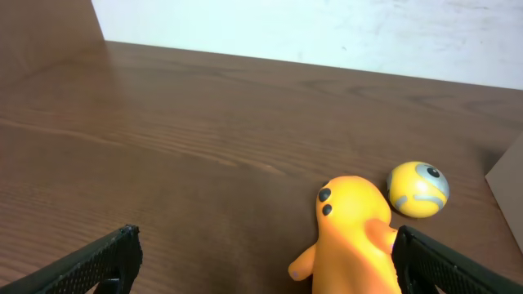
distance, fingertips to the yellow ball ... 21.8 centimetres
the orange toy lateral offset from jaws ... Right 6.1 centimetres
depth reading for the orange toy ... 18.8 centimetres
